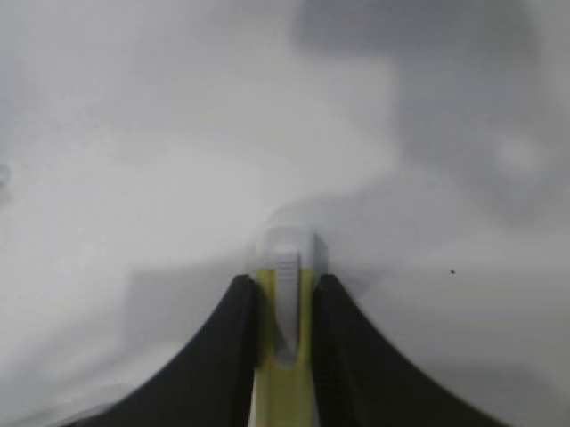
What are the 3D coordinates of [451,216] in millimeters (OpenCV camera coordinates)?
(48, 6, 128)

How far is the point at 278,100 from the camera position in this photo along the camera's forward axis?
122 mm

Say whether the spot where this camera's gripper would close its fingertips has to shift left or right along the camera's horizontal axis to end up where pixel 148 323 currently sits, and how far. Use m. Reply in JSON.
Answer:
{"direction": "left", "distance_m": 0.038}

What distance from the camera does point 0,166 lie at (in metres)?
0.118

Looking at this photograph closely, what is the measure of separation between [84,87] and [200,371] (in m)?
0.084

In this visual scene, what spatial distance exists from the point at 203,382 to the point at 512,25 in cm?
12.3

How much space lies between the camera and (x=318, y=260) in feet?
0.413

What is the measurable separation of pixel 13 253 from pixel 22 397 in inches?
1.60

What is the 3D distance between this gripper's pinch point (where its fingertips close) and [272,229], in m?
0.017

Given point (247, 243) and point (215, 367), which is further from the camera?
point (247, 243)

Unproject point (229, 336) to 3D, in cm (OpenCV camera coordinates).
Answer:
(-1.1, 2.7, 8.5)

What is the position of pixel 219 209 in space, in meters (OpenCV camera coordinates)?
(-0.019, 0.004, 0.123)

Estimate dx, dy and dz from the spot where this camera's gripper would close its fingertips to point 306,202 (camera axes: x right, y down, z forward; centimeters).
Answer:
(0.7, -2.4, 0.3)

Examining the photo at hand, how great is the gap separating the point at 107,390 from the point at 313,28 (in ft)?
0.382

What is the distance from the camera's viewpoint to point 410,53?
12.4 cm

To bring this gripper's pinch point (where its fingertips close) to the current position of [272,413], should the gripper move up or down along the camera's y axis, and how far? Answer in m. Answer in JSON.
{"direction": "down", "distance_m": 0.029}

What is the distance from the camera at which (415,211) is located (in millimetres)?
127

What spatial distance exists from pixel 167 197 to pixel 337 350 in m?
0.065

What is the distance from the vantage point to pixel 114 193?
0.397 feet

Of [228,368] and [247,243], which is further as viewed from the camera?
[247,243]

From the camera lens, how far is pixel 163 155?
0.397 feet

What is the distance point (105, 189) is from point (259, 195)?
0.138ft

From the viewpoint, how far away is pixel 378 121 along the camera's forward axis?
4.90 inches

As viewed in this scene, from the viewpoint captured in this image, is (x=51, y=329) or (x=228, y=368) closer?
(x=228, y=368)

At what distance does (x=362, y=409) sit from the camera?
0.204 feet
